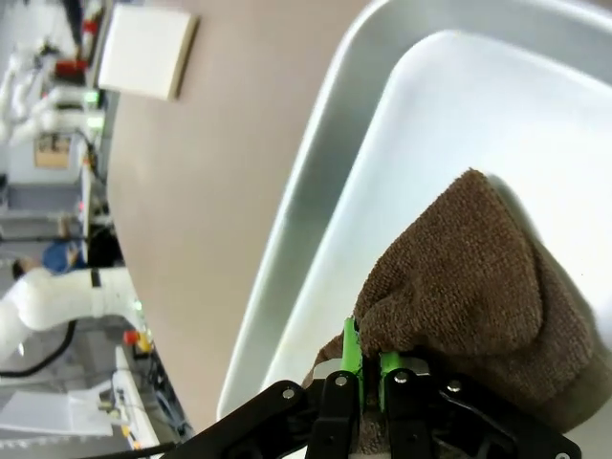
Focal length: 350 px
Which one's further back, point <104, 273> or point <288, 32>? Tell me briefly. That would be point <104, 273>.
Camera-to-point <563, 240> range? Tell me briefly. That's 9.7 centimetres.
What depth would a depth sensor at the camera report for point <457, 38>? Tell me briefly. That's 12.1 centimetres.
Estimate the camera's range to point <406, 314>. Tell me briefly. 11.1 centimetres, roughly.
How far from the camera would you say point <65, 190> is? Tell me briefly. I'd say 458.6 centimetres.
